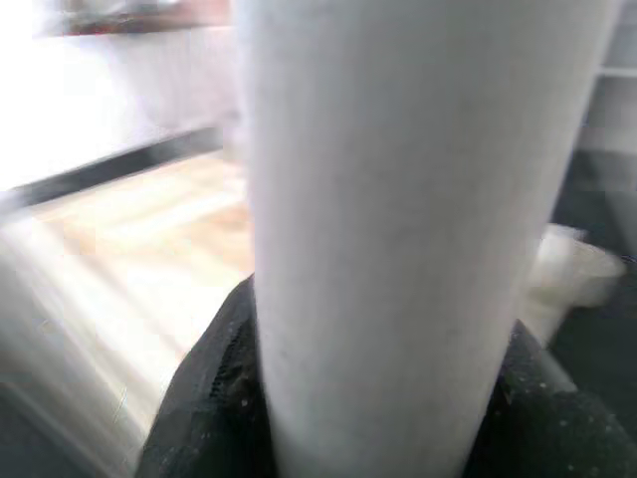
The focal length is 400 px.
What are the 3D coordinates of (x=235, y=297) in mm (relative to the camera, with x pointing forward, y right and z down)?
(77, -16, 11)

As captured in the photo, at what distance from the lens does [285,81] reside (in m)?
0.05

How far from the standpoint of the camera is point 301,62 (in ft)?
0.15

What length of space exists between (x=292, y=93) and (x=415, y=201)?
20mm

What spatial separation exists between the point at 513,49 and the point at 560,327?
34.8 cm

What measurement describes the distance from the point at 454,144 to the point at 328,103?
0.61 inches

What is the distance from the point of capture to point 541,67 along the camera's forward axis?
0.149ft

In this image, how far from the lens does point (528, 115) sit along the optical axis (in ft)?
0.16

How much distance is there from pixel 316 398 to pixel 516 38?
0.161ft

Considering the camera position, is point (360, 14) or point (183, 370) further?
point (183, 370)

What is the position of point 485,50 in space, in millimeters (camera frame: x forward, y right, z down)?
(43, 18, -20)

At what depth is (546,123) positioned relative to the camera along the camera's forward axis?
4.9 centimetres

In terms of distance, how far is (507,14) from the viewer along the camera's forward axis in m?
0.04

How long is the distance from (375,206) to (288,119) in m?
0.01

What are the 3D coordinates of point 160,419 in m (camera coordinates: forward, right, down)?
(0.058, -0.022, 0.026)

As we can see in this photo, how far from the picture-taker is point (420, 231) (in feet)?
0.17

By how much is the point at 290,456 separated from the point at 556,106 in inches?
2.29

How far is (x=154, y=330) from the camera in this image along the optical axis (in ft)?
1.06

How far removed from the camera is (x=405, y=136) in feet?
0.16
